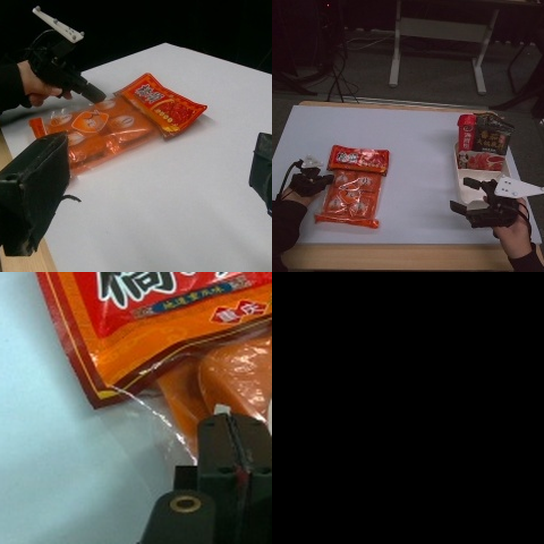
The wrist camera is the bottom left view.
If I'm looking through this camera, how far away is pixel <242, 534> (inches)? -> about 2.8 inches
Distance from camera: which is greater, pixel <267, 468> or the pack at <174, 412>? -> the pack at <174, 412>
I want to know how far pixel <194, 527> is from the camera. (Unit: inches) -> about 2.5 inches
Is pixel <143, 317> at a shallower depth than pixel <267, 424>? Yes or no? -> no
